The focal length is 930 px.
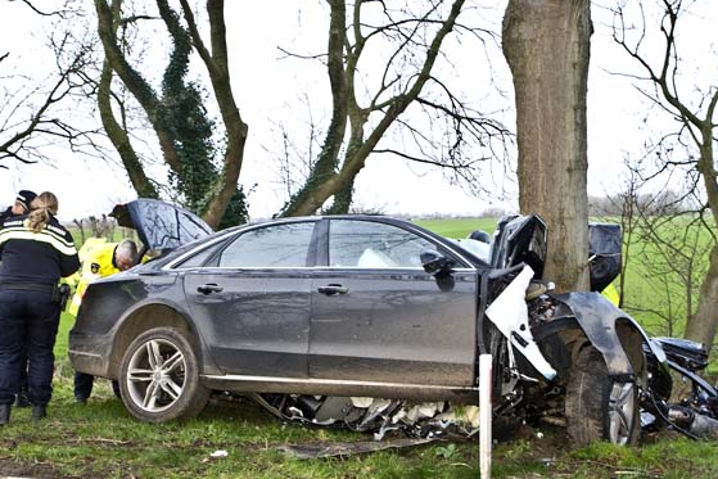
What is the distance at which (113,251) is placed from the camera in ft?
28.8

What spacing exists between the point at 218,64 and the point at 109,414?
934cm

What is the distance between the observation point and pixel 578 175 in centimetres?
847

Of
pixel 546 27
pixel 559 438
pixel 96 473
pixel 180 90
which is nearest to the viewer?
pixel 96 473

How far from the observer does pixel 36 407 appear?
25.1 ft

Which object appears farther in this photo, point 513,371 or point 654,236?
point 654,236

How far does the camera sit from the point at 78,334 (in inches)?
312

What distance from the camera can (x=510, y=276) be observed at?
269 inches

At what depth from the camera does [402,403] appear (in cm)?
700

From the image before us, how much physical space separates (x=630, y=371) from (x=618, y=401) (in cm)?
28

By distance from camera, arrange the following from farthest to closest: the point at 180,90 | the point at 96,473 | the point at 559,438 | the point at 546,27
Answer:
the point at 180,90 → the point at 546,27 → the point at 559,438 → the point at 96,473

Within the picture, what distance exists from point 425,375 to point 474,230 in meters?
1.76

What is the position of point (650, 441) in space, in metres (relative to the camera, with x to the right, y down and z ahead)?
(2.28, 1.58, 7.35)

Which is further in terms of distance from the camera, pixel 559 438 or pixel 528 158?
pixel 528 158

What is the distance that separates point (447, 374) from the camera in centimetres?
657

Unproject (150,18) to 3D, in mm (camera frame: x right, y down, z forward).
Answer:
(-4301, -4567, 19050)

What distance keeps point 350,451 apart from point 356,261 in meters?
1.54

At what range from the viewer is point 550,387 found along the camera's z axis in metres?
7.01

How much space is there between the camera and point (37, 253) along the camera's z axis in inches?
296

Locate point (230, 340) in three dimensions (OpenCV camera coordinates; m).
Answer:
(-1.02, 0.80, 7.31)

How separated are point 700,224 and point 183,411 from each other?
16.3 metres

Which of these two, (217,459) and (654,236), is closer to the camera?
(217,459)

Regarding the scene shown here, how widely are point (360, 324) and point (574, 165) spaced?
282cm
